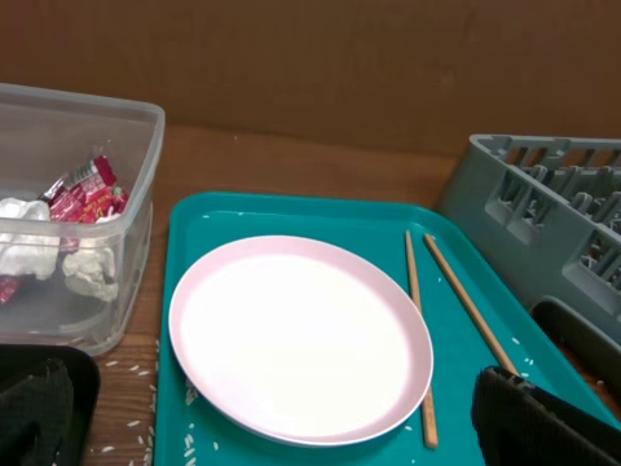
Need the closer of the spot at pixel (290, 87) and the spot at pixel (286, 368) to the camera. the spot at pixel (286, 368)
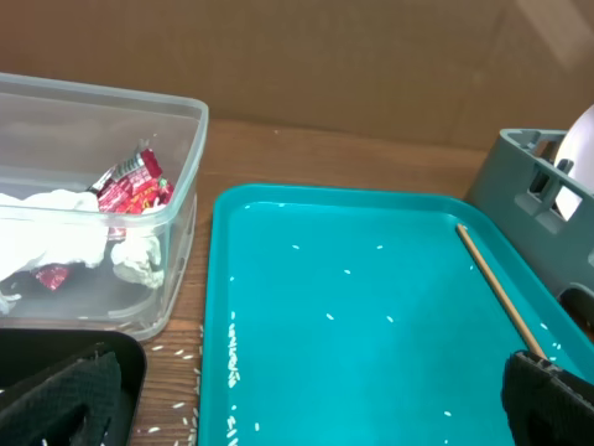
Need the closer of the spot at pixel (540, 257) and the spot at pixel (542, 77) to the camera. the spot at pixel (540, 257)
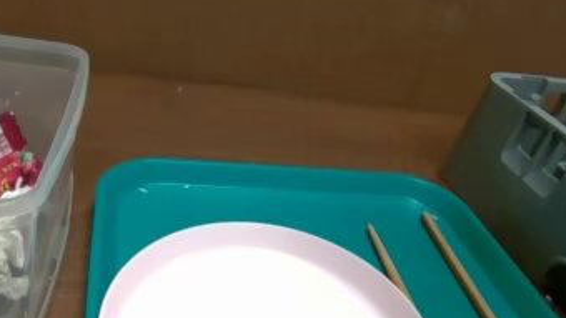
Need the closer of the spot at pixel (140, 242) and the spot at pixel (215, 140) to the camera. the spot at pixel (140, 242)
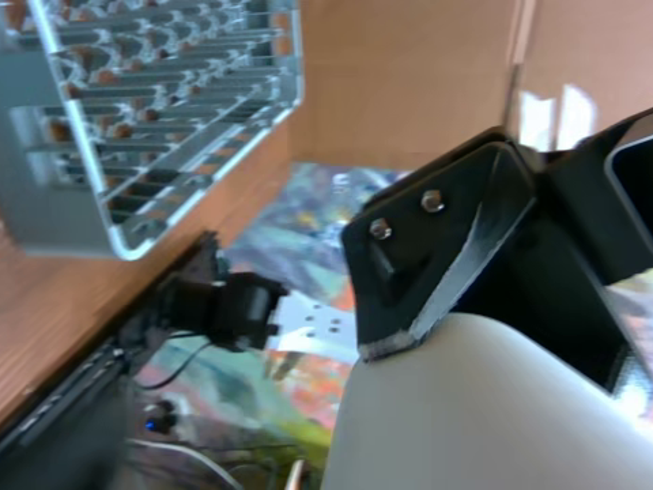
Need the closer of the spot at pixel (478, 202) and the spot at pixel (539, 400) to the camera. the spot at pixel (539, 400)
